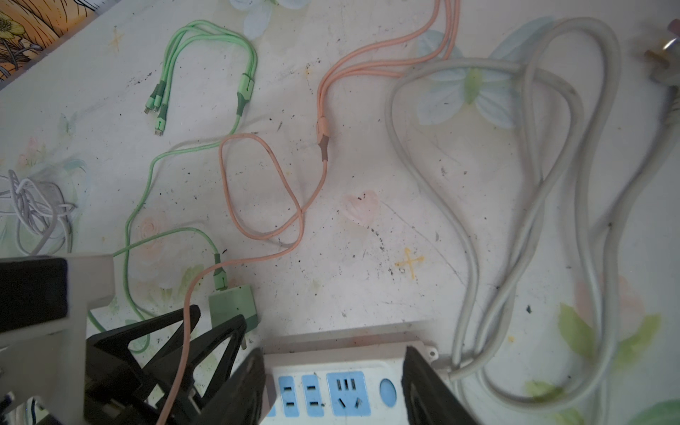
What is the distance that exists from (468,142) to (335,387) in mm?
229

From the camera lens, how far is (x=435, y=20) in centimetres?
21.6

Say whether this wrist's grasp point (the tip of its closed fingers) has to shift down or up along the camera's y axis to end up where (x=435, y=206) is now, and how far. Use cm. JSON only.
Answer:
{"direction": "up", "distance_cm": 6.6}

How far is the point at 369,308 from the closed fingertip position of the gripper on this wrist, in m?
0.139

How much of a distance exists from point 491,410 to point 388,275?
0.129 m

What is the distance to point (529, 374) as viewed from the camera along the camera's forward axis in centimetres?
18.8

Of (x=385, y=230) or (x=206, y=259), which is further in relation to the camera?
(x=206, y=259)

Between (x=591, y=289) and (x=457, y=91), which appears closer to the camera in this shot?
(x=591, y=289)

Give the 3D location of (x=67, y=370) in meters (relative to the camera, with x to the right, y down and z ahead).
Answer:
(-0.144, 0.073, 0.128)

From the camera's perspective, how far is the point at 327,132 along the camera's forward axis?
0.219 metres

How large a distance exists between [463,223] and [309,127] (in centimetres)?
17.2

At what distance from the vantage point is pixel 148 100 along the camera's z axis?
12.12 inches

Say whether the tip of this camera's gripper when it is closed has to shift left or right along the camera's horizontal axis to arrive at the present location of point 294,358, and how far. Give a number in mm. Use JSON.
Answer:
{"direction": "left", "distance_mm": 36}

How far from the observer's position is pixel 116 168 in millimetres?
335

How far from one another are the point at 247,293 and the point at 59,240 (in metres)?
0.357

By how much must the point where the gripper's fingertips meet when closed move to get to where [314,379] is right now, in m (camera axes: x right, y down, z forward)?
(-0.016, 0.077, 0.116)

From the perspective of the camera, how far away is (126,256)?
0.324 meters

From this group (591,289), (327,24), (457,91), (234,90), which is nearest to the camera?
(591,289)

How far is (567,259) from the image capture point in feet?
0.598

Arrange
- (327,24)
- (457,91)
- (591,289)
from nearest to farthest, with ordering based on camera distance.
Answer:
1. (591,289)
2. (457,91)
3. (327,24)

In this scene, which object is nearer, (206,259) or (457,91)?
(457,91)

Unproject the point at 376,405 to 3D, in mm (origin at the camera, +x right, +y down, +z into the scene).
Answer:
(35, 138, 194)

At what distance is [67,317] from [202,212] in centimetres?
17.4

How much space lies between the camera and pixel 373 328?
225mm

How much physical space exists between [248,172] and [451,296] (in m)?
0.238

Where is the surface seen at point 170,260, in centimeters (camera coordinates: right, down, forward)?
(-20.5, 4.1, 30.1)

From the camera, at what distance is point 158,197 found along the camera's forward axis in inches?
12.21
